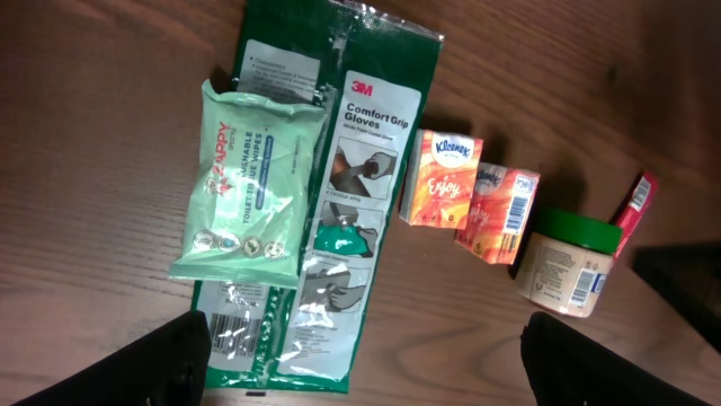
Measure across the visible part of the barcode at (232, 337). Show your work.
Actual span ≈ 3.3 cm
Endpoints: (230, 357), (236, 316)
Span in pixels = √((236 - 230)² + (357 - 316)²) = 41 px
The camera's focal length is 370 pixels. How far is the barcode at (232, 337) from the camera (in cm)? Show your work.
Depth = focal length × actual span / span in pixels = 370 × 3.3 / 41 = 29.8 cm
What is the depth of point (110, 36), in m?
0.23
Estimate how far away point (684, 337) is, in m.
0.46
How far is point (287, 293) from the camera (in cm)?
27.7
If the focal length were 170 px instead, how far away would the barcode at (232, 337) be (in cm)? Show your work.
Depth = focal length × actual span / span in pixels = 170 × 3.3 / 41 = 13.7 cm
